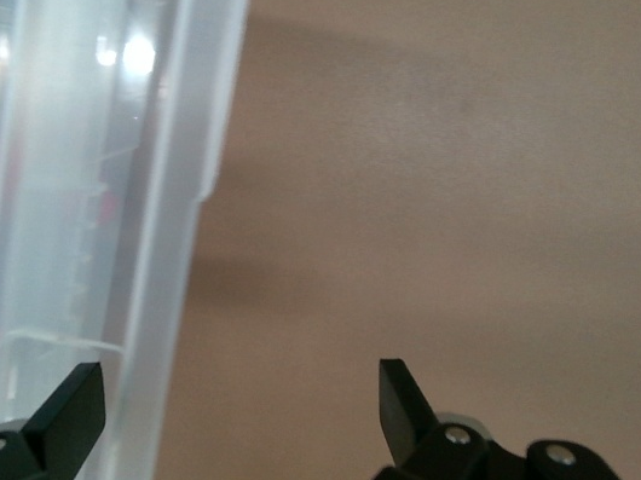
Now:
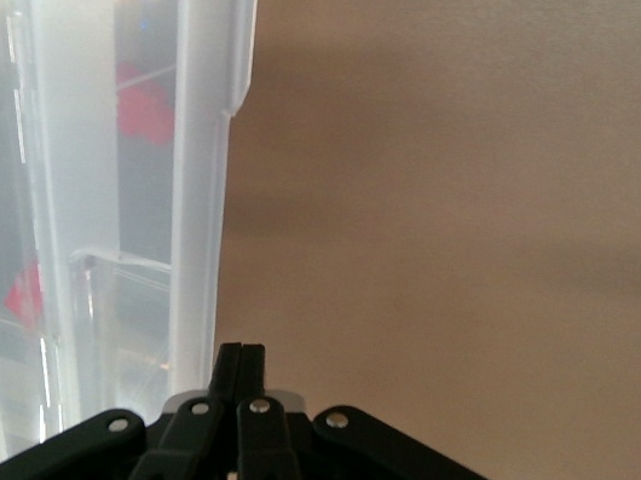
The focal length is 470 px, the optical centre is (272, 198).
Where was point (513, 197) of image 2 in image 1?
[417, 291]
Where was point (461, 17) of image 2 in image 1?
[377, 135]
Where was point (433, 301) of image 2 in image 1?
[347, 392]
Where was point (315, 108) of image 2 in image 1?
[246, 201]
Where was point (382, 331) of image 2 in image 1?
[297, 426]
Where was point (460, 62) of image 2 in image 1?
[375, 171]
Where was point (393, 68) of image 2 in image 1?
[320, 171]
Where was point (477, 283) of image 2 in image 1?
hidden
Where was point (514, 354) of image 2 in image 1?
hidden
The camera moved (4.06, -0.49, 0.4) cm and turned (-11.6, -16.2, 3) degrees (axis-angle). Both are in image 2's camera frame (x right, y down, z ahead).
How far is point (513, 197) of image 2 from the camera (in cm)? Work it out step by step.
Same point in image 1: (417, 291)
Lens distortion: small
Without the rotation = (417, 291) rotated by (11.6, 16.2, -3) degrees = (580, 188)
Shift in x = 580 - 513 = 67 px
Pixels from centre = 580 - 272 = 308 px
Depth = (focal length * move right - pixels from centre * move ahead) / shift = (470 * 4.06 - 308 * 0.4) / 67 = (1908.2 - 123.2) / 67 = 1785 / 67 = 26.6 cm
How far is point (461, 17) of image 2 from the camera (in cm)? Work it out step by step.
Same point in image 1: (377, 135)
Lens distortion: small
Without the rotation = (377, 135) rotated by (11.6, 16.2, -3) degrees = (534, 9)
Shift in x = 534 - 461 = 73 px
Pixels from centre = 534 - 272 = 262 px
Depth = (focal length * move right - pixels from centre * move ahead) / shift = (470 * 4.06 - 262 * 0.4) / 73 = (1908.2 - 104.8) / 73 = 1803.4 / 73 = 24.7 cm
